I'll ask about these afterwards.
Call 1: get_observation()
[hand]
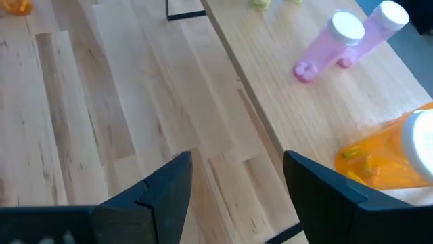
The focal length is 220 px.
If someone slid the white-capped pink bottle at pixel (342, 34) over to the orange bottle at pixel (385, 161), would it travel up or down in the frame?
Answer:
Down
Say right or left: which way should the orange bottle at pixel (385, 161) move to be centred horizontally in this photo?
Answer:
Left
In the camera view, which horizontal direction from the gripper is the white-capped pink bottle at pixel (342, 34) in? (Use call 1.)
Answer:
Right
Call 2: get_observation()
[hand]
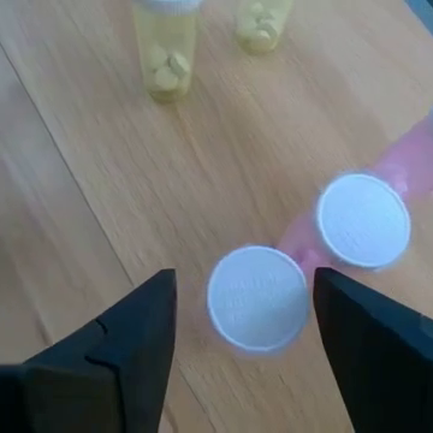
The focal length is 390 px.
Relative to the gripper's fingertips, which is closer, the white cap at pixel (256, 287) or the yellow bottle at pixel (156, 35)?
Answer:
The white cap
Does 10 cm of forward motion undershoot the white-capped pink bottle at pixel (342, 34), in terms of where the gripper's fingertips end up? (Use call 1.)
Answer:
No
